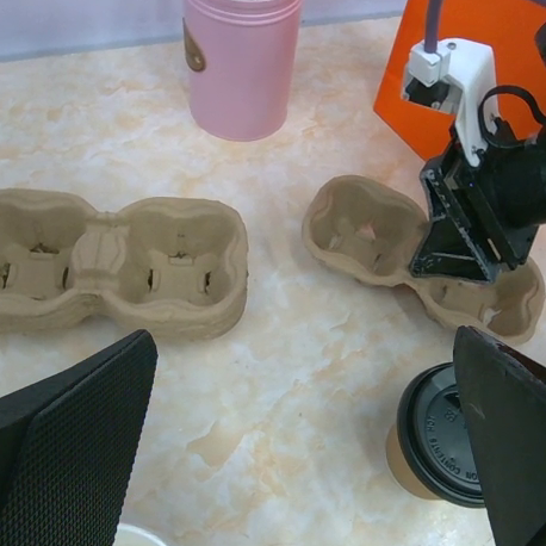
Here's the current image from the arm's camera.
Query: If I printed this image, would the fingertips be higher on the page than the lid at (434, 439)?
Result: yes
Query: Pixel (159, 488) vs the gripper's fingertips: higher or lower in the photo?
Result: lower
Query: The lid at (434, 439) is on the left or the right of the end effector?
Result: right
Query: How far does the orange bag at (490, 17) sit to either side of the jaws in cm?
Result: 15 cm right
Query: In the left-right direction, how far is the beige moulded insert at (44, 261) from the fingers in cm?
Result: 21 cm left
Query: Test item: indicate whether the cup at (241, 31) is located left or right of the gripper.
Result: left
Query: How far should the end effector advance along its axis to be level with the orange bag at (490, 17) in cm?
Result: 35 cm
